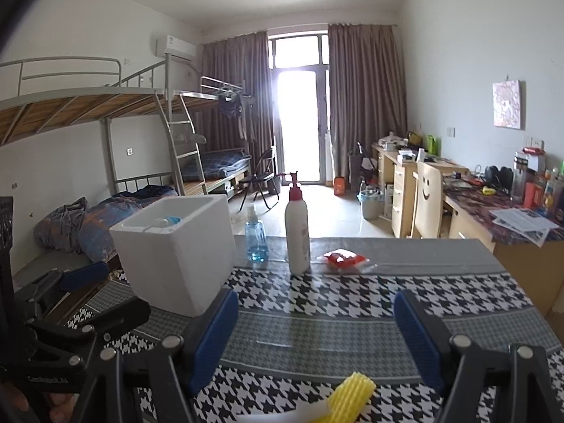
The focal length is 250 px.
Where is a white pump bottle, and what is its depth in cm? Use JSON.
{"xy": [297, 234], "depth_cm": 44.1}
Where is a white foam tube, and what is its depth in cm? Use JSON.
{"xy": [281, 418], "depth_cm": 19.7}
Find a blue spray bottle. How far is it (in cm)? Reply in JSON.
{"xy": [255, 238], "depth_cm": 50.6}
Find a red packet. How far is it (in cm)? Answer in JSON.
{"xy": [343, 259], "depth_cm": 47.5}
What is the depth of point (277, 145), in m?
3.754
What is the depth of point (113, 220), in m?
1.076
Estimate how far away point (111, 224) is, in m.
1.051
